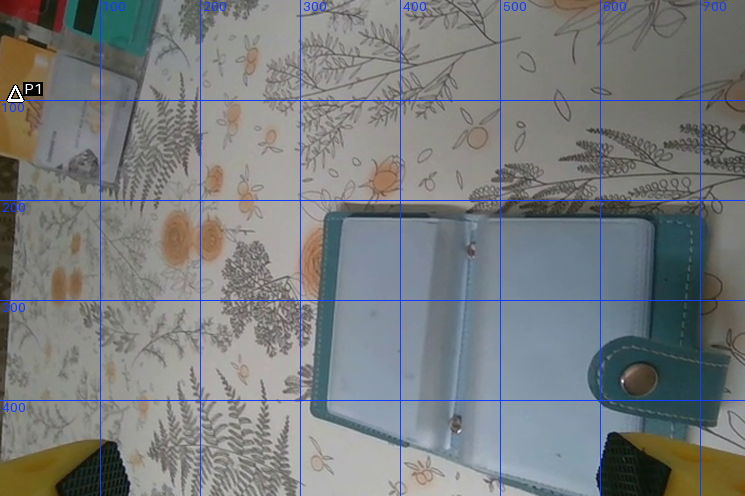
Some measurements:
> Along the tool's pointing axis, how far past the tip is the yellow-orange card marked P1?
around 12.6 inches
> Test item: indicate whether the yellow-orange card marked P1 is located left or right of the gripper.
left
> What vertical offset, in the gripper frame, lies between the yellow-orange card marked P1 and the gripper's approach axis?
up by 1.6 inches
